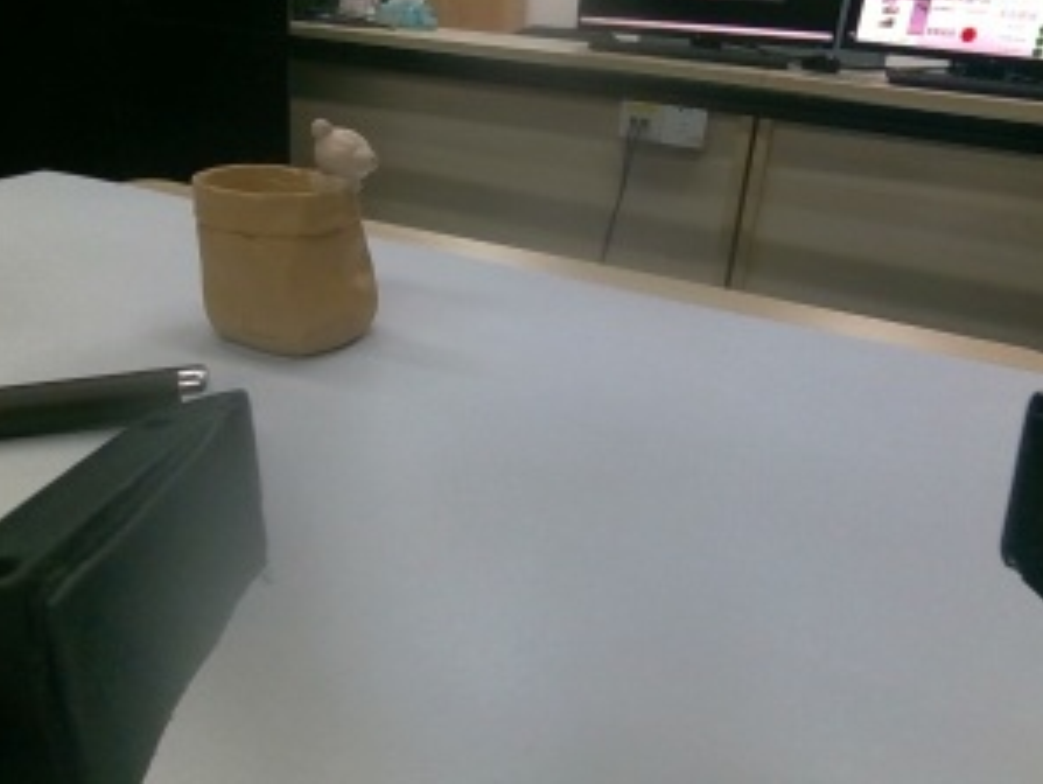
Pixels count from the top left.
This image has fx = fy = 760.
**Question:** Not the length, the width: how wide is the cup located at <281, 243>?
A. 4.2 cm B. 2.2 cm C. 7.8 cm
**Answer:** C. 7.8 cm

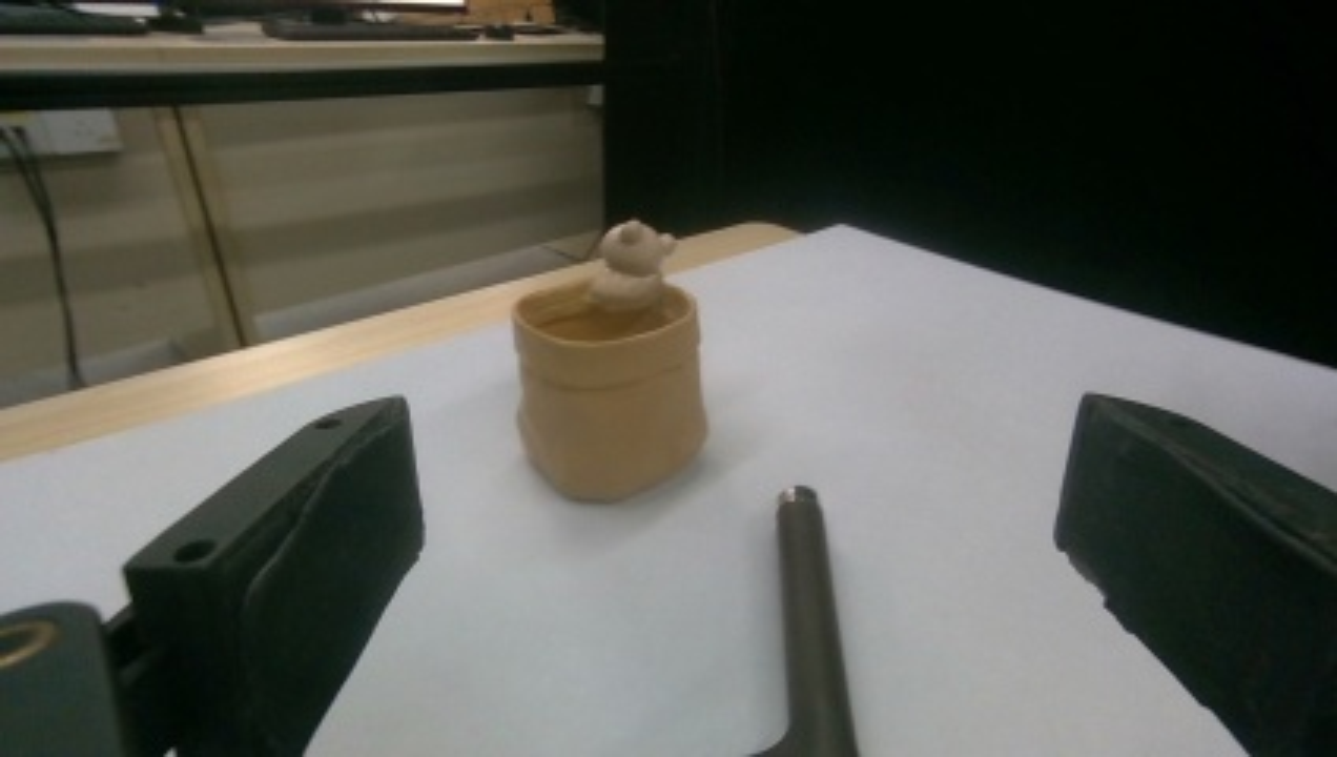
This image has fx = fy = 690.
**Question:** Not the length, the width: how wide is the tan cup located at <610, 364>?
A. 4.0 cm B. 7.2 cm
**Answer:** B. 7.2 cm

